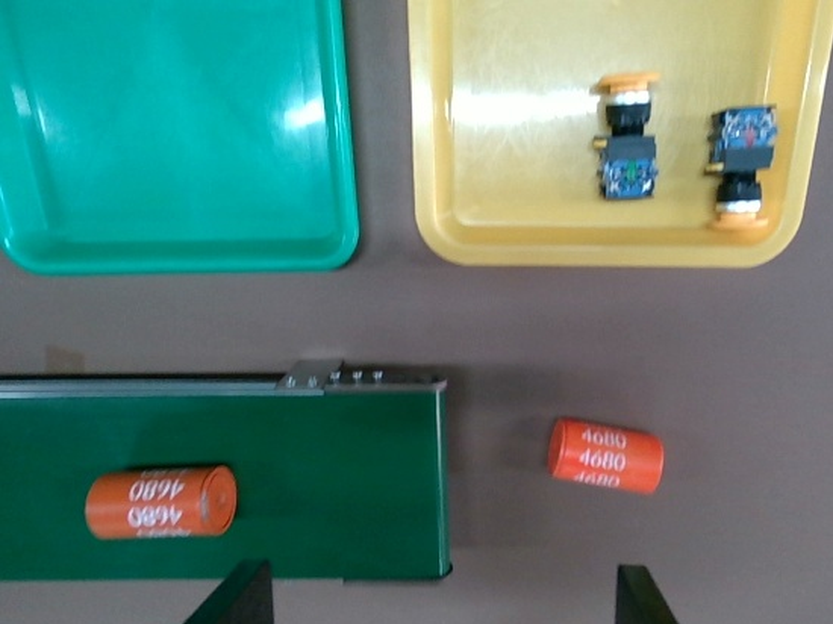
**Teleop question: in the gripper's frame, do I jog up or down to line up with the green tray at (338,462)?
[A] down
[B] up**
[A]

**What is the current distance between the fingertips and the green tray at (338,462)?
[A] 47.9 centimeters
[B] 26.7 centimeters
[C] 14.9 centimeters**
[B]

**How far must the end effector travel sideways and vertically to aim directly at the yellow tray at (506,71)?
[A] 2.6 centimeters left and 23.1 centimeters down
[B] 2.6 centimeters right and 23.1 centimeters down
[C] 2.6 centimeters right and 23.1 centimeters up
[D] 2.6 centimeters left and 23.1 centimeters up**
[C]

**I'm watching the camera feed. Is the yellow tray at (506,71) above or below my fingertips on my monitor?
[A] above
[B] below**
[A]

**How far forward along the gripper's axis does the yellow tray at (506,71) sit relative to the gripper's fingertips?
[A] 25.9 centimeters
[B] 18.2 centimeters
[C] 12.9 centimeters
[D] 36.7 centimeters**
[A]

